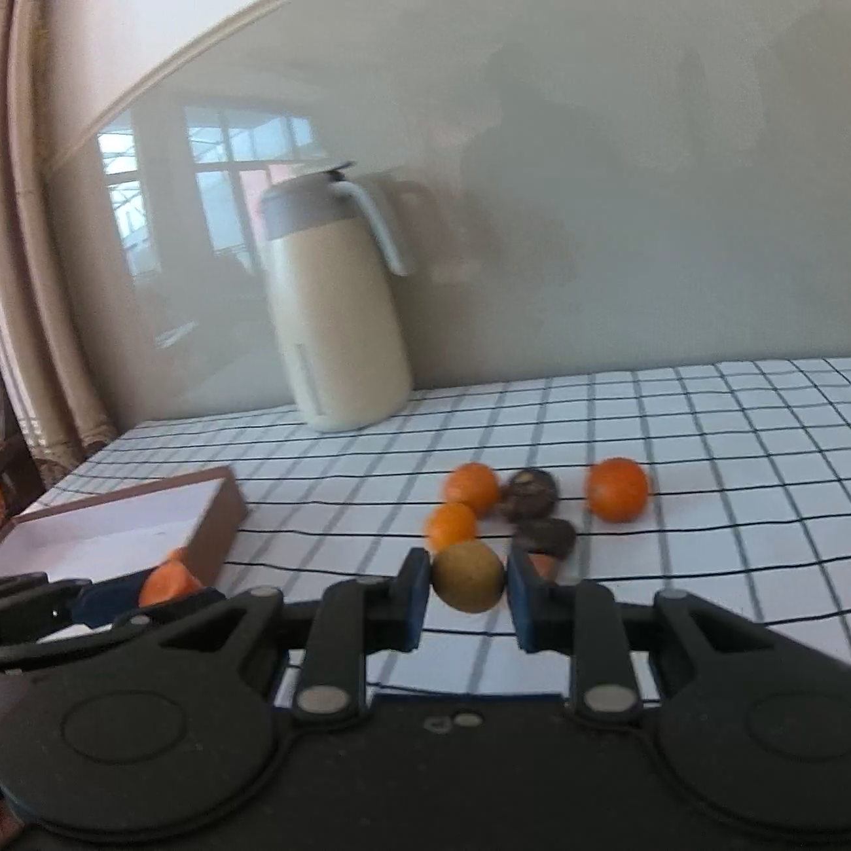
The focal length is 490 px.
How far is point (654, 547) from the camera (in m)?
0.271
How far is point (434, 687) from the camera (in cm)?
21.5
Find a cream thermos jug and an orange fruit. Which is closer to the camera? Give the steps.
Cream thermos jug: at (330, 228), depth ≈ 43.5 cm
Orange fruit: at (617, 483), depth ≈ 28.6 cm
Comparison: 28.6 < 43.5
Answer: orange fruit
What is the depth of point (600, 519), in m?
0.305
